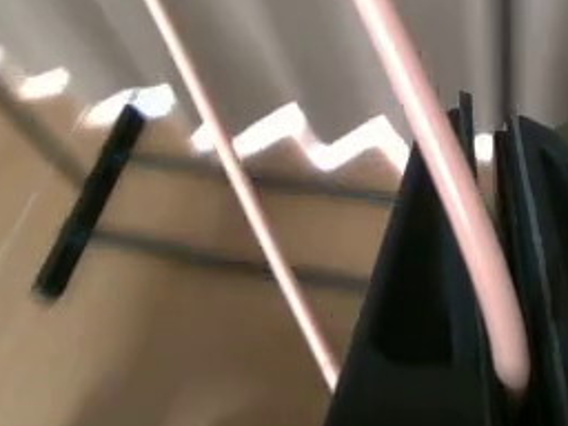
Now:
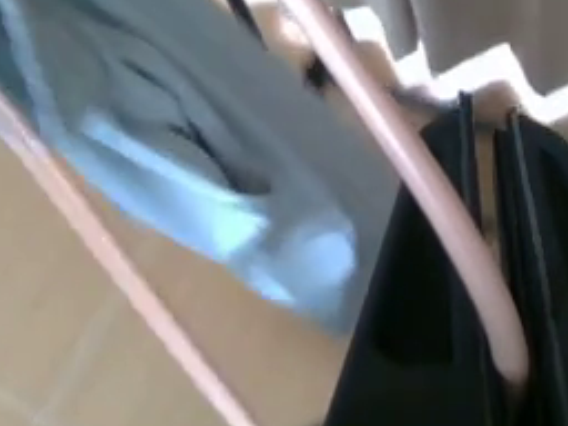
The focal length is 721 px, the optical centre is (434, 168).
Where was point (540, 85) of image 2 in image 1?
[325, 135]
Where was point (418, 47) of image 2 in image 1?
[207, 117]
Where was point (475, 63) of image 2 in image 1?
[265, 123]
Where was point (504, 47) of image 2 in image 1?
[291, 106]
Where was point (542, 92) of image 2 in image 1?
[327, 141]
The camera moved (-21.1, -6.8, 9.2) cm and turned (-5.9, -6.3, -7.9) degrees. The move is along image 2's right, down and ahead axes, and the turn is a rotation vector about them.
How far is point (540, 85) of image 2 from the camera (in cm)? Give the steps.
Match in image 1: (325, 135)
Lens distortion: small
Without the rotation = (325, 135) rotated by (5.9, 6.3, 7.9) degrees = (415, 52)
Disparity in x = 415 - 540 = -125 px
Pixels from centre = 415 - 434 = -19 px
Depth = (focal length × move right - pixels from centre × move ahead) / disparity = (721 × (-21.1) - (-19) × 9.2) / (-125) = (-15213.1 - (-174.8)) / (-125) = -15038.3 / (-125) = 120.3 cm
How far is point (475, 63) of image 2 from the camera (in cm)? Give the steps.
Match in image 1: (265, 123)
Lens distortion: small
Without the rotation = (265, 123) rotated by (5.9, 6.3, 7.9) degrees = (358, 32)
Disparity in x = 358 - 475 = -117 px
Pixels from centre = 358 - 434 = -76 px
Depth = (focal length × move right - pixels from centre × move ahead) / disparity = (721 × (-21.1) - (-76) × 9.2) / (-117) = (-15213.1 - (-699.2)) / (-117) = -14513.9 / (-117) = 124.1 cm
